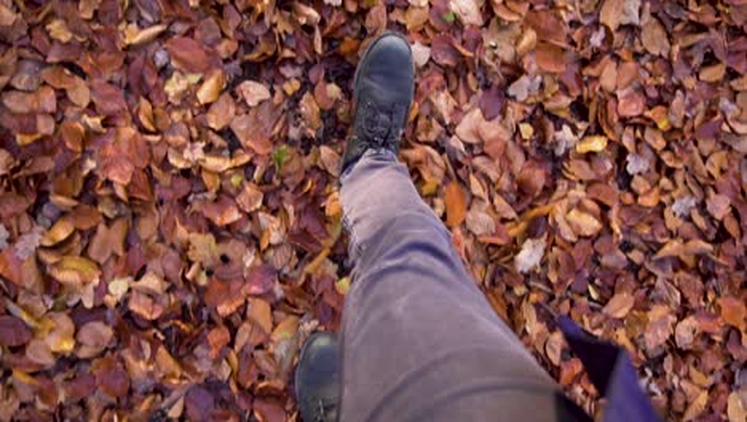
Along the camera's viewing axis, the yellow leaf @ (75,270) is 1.56 metres out.
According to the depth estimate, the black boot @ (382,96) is 1.63 metres from the camera.
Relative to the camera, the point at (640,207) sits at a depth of 1.77 metres.
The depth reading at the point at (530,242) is 1.71 metres.
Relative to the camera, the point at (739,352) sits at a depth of 1.76 metres.
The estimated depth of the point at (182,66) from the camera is 1.62 metres.
